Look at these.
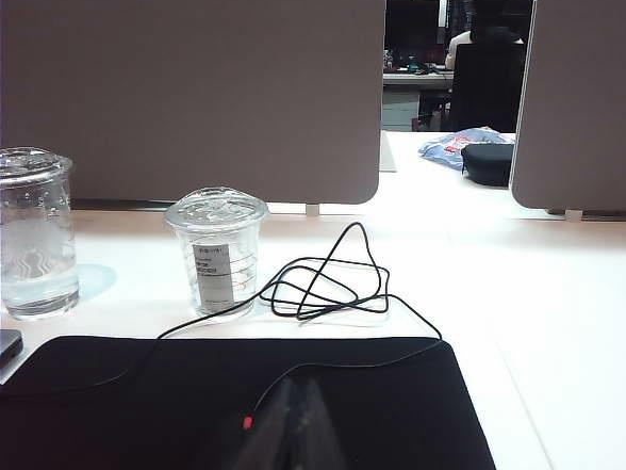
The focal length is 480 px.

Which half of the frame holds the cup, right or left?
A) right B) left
B
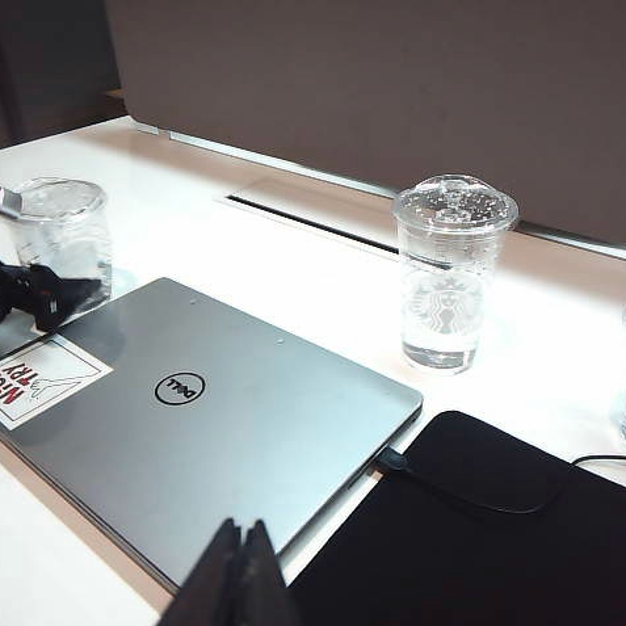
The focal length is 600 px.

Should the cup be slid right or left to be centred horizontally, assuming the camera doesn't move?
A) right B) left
B
